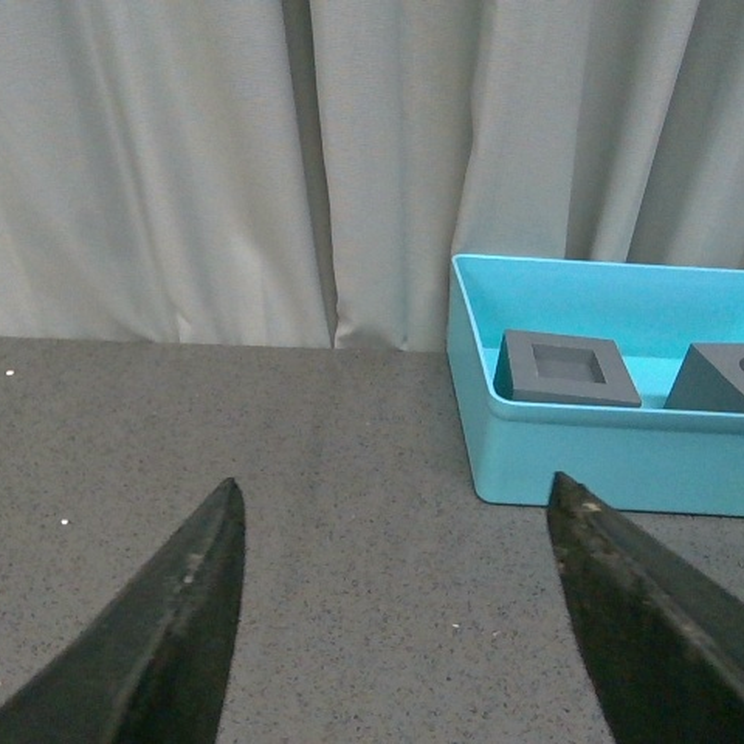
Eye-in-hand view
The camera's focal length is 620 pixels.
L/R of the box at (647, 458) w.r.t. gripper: Right
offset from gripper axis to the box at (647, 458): Right 21 cm and down 19 cm
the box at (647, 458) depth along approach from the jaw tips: 26 cm
